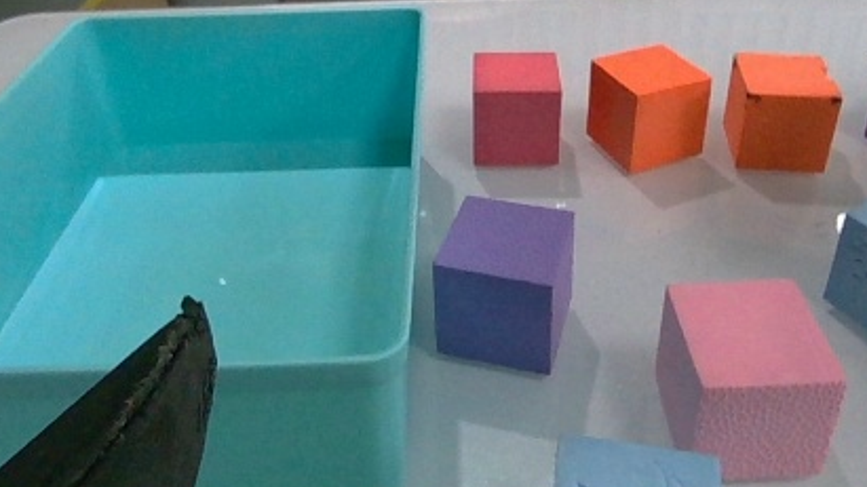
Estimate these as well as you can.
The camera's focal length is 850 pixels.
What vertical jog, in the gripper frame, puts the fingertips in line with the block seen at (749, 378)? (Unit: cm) 18.8 down
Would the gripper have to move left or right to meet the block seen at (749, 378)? right
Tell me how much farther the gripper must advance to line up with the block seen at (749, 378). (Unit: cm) 16.2
